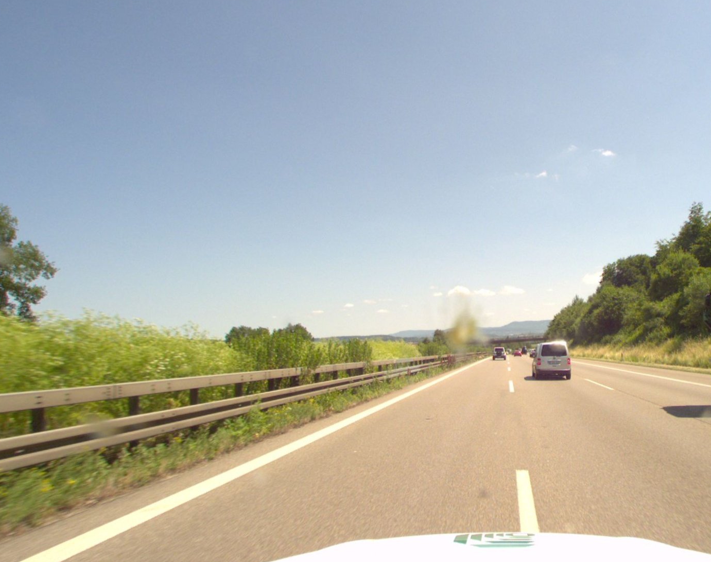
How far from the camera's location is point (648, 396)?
13.2m

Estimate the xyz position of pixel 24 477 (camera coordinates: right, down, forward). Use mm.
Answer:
(-3086, 1933, 5678)

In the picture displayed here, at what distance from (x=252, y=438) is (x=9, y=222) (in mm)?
69722

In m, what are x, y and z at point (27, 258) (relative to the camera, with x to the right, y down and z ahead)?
(-35.08, -1.81, 68.72)

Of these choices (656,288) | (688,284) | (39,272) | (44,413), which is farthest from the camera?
(39,272)

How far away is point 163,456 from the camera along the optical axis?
277 inches

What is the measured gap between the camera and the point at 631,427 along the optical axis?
26.7 ft

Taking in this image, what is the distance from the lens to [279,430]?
31.7ft

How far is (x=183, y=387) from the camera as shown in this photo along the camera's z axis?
8.37 m

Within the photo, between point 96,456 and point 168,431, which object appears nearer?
point 96,456

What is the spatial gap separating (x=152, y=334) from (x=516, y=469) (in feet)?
20.1

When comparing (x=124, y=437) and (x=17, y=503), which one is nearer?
(x=17, y=503)

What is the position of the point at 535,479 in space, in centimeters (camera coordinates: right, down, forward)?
(204, 223, 521)

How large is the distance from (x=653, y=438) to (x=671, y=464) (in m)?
1.94

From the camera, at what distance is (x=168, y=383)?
8039 mm

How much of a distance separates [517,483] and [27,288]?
235 ft

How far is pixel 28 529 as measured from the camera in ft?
16.5

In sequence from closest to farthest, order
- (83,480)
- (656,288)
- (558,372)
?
1. (83,480)
2. (558,372)
3. (656,288)

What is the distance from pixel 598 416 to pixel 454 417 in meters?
3.16

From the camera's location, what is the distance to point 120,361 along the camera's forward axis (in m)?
8.00

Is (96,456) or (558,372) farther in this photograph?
(558,372)

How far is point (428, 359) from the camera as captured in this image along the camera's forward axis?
3172cm

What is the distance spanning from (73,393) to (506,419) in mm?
7189
